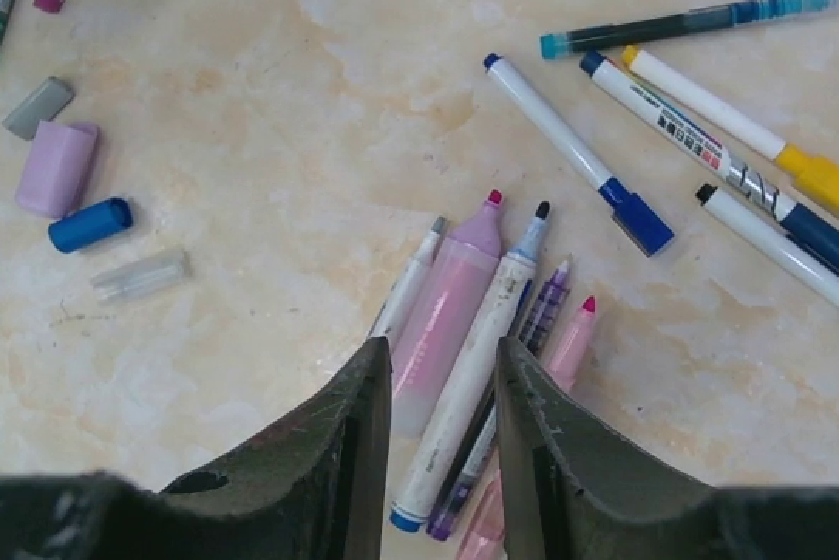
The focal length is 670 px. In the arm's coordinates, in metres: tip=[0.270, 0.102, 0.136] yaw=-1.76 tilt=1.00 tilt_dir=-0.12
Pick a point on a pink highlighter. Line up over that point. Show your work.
Pink highlighter: pixel (441, 317)
Going straight down, the gripper lands at: (480, 350)
Error right in the picture ≈ -0.016 m
Error up in the picture ≈ 0.013 m
Picture right, in the arm's axes = (cos(yaw), sin(yaw)) = (cos(-1.76), sin(-1.76)) = (-0.188, -0.982)
Picture up, in the arm's axes = (-sin(yaw), cos(yaw)) = (0.982, -0.188)
Move = error right · picture right + error up · picture up = -0.016 · (-0.188, -0.982) + 0.013 · (0.982, -0.188) = (0.016, 0.013) m
Goal = tip + move = (0.270, 0.102) + (0.016, 0.013) = (0.286, 0.115) m
Length of the move = √(0.016² + 0.013²) = 0.021 m
Lined up to begin with (within 0.02 m)? 0.021 ≥ 0.02, so no
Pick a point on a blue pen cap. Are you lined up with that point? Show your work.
Blue pen cap: pixel (104, 218)
Going straight down, the gripper lands at: (480, 350)
Error right in the picture ≈ -0.160 m
Error up in the picture ≈ 0.055 m
Picture right, in the arm's axes = (cos(yaw), sin(yaw)) = (cos(-1.76), sin(-1.76)) = (-0.188, -0.982)
Picture up, in the arm's axes = (-sin(yaw), cos(yaw)) = (0.982, -0.188)
Move = error right · picture right + error up · picture up = -0.160 · (-0.188, -0.982) + 0.055 · (0.982, -0.188) = (0.084, 0.147) m
Goal = tip + move = (0.270, 0.102) + (0.084, 0.147) = (0.354, 0.249) m
Length of the move = √(0.084² + 0.147²) = 0.169 m
Lined up (within 0.02 m)? 0.169 ≥ 0.02, so no
